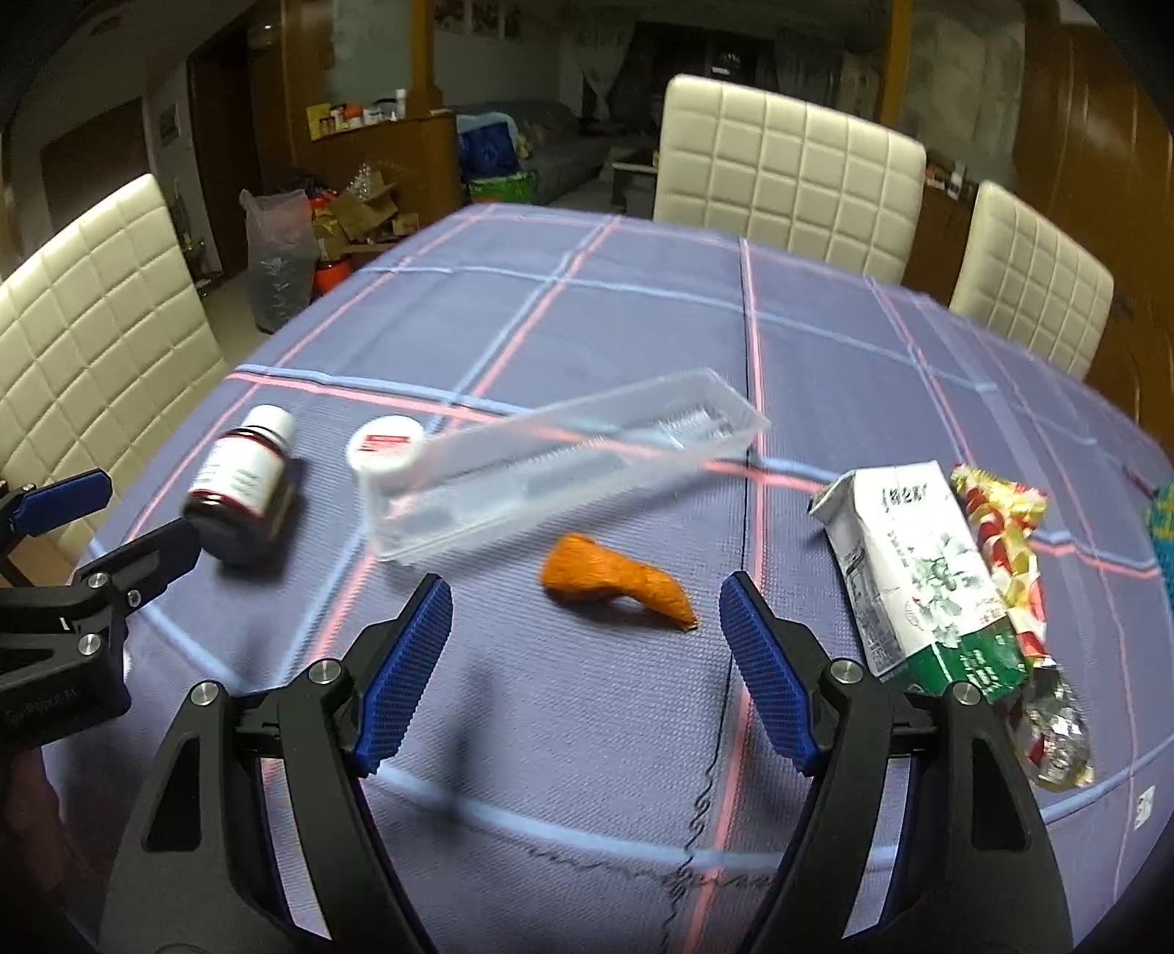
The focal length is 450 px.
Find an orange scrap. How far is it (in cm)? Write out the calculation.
Pixel: (617, 584)
Opposite edges: (543, 561), (688, 595)
Size in pixels = √((688 − 543)² + (595 − 561)²) = 149 px
Real size ≈ 4.9 cm
Distance from the camera = focal length × real size ÷ size in pixels = 450 × 4.9 ÷ 149 = 14.8 cm
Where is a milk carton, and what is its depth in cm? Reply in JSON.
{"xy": [925, 573], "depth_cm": 12.4}
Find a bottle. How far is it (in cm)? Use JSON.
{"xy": [243, 492], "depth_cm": 13.5}
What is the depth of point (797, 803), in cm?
10.4
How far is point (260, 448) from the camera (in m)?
0.150
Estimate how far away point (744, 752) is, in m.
0.118
